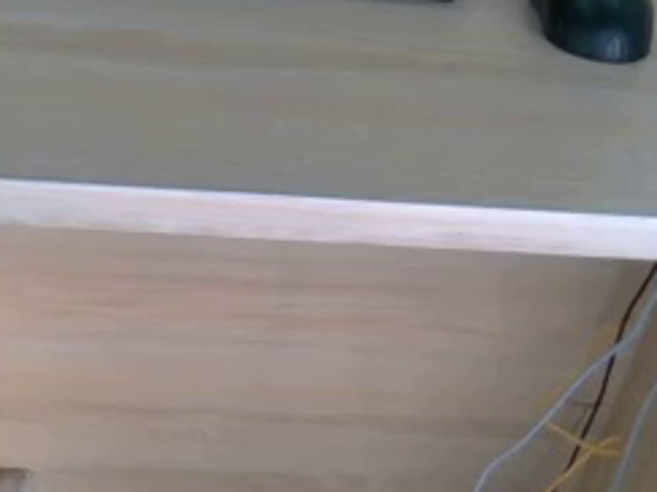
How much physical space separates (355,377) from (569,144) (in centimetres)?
67.9

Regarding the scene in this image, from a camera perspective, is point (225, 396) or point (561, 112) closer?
point (561, 112)

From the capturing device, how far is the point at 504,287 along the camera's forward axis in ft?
3.065

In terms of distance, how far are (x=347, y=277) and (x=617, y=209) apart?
2.023ft

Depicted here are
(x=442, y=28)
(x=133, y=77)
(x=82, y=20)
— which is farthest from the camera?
(x=442, y=28)

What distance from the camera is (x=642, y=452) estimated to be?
0.965m

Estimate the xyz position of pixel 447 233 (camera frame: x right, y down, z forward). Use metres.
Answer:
(0.038, -0.003, 0.292)

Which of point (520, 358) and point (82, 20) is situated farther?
point (520, 358)

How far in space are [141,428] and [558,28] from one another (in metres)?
0.739

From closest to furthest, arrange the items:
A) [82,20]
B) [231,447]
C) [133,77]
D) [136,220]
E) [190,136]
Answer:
[136,220] → [190,136] → [133,77] → [82,20] → [231,447]

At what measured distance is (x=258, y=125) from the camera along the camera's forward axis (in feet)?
1.038

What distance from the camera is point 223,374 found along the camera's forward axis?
3.187 ft

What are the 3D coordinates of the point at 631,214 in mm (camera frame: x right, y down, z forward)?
(98, -10, 296)

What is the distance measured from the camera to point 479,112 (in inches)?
13.95

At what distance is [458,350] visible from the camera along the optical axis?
3.199 feet

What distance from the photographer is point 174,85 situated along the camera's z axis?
338 mm

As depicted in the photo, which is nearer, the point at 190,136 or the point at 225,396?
the point at 190,136

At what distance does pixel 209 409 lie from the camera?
999 millimetres

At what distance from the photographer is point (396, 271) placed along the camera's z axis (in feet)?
2.992

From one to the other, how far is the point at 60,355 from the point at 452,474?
1.619 ft

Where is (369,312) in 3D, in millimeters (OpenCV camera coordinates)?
(40, 71, 936)

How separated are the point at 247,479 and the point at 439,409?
25.1 centimetres

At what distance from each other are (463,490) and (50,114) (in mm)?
919
